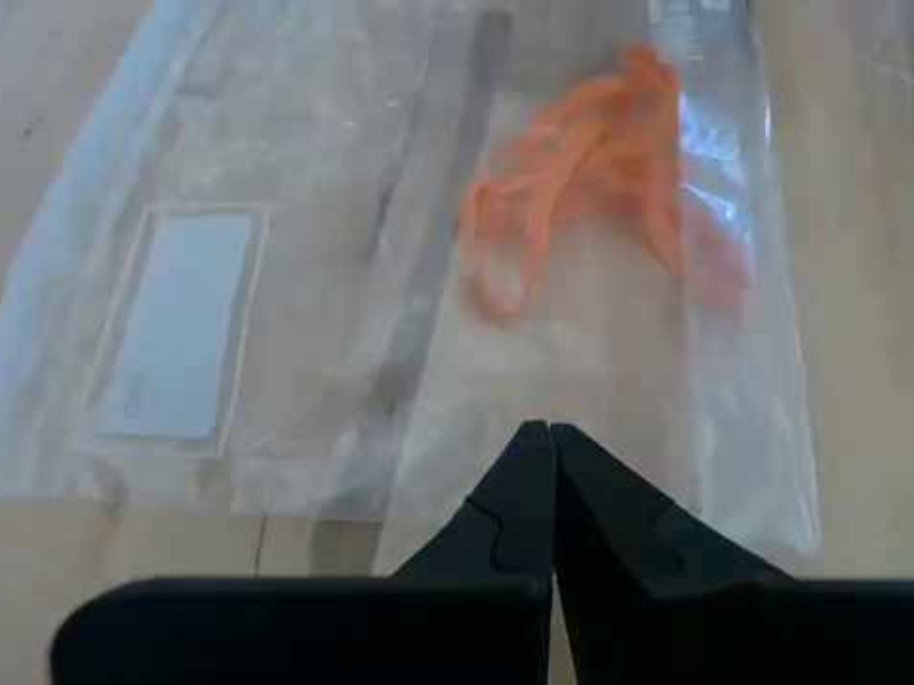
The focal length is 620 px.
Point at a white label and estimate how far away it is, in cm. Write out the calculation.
Location: (166, 387)
Opposite edges: (131, 316), (230, 334)
Size in the image = √((230 - 131)² + (334 - 316)²) = 101 px
Physical size ≈ 2.0 cm
Depth = focal length · physical size / size in the image = 620 · 2.0 / 101 = 12.3 cm
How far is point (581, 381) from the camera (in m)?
0.125
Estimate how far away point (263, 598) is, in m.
0.034
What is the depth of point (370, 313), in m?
0.128
